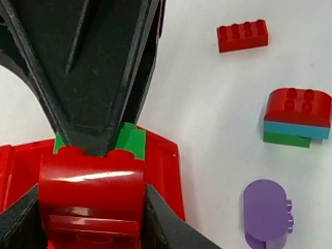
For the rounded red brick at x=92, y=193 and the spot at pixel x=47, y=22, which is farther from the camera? The spot at pixel x=47, y=22
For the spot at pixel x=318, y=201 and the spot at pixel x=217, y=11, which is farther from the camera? The spot at pixel x=217, y=11
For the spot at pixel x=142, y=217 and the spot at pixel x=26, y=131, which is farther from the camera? The spot at pixel x=26, y=131
